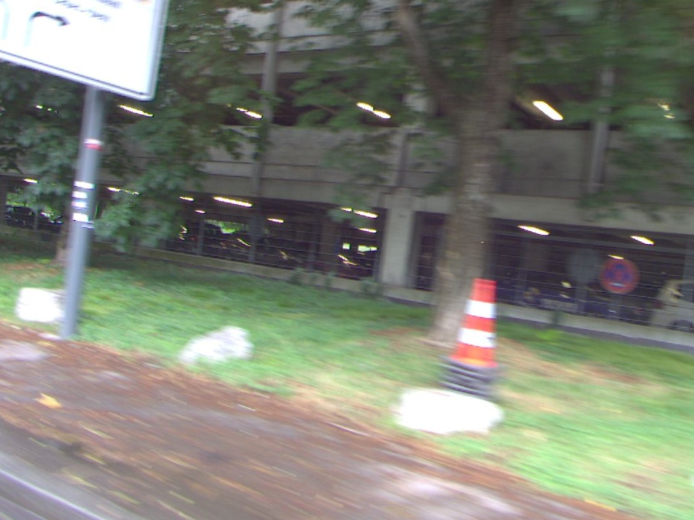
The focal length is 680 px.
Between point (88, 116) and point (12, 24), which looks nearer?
point (12, 24)

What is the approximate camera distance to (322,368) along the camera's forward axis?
23.7ft

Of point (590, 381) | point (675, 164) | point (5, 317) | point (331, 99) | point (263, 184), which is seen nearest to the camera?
point (590, 381)

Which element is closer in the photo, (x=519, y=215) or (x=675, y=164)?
(x=675, y=164)

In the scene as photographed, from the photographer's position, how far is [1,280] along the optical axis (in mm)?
11438

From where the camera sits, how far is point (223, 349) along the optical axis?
23.5 ft

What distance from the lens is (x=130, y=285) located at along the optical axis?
39.3ft

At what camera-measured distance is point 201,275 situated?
1517cm

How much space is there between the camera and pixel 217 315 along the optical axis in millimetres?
10252

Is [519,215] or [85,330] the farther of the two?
[519,215]

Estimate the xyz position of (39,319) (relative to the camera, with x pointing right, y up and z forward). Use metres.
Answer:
(-3.64, -0.69, 8.66)

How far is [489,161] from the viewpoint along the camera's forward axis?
8.16 m

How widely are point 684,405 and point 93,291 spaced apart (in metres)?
8.81

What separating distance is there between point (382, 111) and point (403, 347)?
150 inches

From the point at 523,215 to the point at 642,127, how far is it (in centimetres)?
644

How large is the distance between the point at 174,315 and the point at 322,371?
3.69 m

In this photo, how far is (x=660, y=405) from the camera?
21.2ft

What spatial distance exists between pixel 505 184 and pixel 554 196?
3.25 ft

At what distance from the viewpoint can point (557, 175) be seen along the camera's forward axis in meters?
11.7

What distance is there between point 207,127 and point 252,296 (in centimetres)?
292

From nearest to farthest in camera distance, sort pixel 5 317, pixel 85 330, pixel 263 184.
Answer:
pixel 85 330
pixel 5 317
pixel 263 184

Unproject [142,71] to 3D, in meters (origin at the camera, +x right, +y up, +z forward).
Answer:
(-2.16, 1.95, 7.68)

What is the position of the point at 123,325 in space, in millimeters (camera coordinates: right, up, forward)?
(-2752, -793, 8898)
